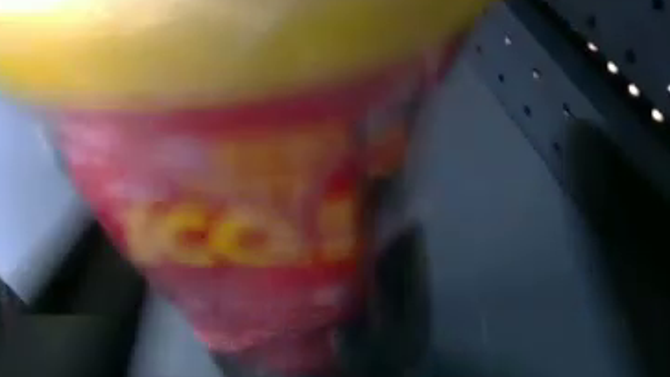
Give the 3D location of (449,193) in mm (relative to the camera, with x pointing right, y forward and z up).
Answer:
(52, 277, -2)

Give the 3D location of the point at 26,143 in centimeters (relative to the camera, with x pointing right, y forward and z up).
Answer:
(-15.7, 30.3, 2.3)

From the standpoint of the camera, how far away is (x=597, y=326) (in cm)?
23.7

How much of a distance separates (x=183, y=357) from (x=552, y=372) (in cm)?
13.9

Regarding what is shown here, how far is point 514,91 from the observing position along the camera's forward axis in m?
0.294

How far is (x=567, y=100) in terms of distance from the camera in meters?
0.262

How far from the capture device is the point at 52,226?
271 mm

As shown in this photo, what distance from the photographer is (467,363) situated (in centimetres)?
23.2

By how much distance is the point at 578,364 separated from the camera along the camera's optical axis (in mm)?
229

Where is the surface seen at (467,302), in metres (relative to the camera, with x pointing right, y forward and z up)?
(0.053, 0.245, -0.045)

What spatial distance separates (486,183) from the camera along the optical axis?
27.9 cm

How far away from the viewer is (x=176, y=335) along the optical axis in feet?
0.794

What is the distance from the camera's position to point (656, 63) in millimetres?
219
